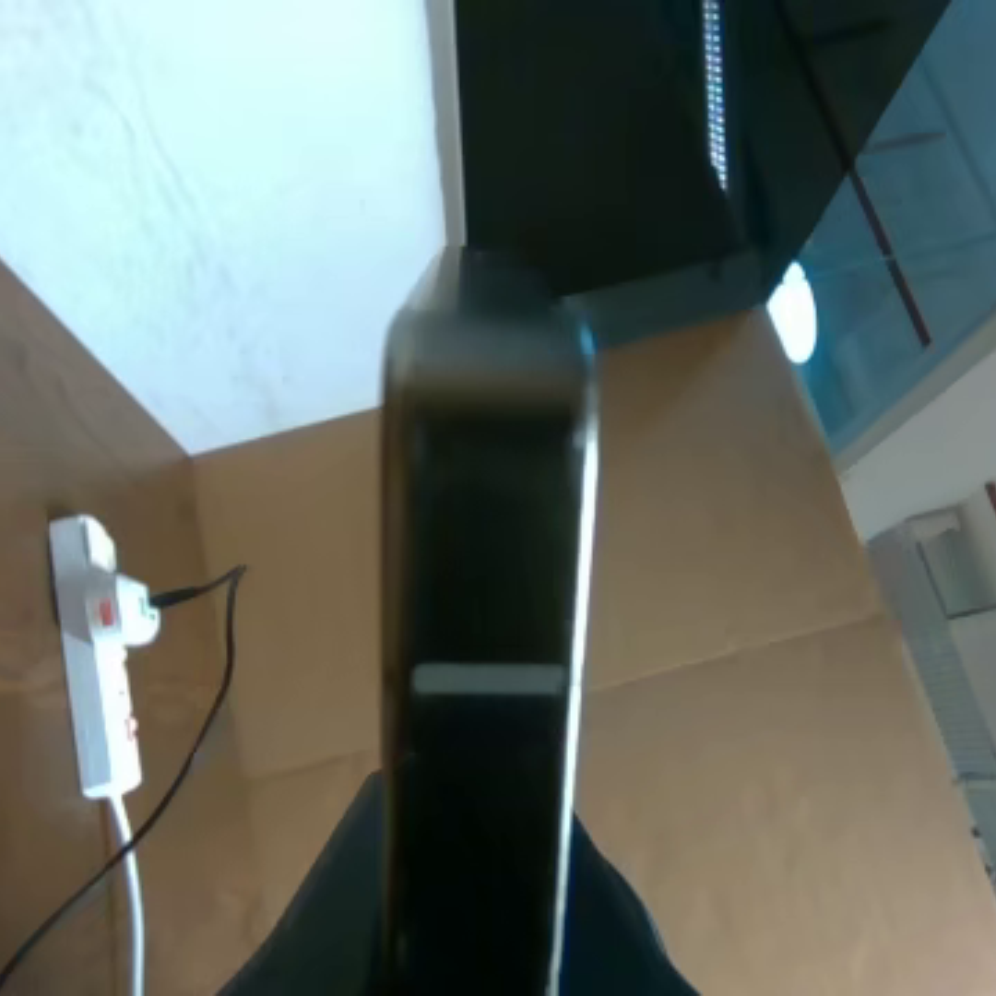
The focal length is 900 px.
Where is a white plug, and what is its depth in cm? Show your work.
Pixel: (112, 621)
Edges: (95, 521), (132, 790)
Span in pixels = √((132 - 95)² + (790 - 521)²) = 272 px
Physical span ≈ 20.2 cm
Distance = focal length · physical span / span in pixels = 900 · 20.2 / 272 = 66.8 cm
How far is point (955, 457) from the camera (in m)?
2.46
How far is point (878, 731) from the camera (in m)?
1.01
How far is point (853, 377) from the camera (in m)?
3.17
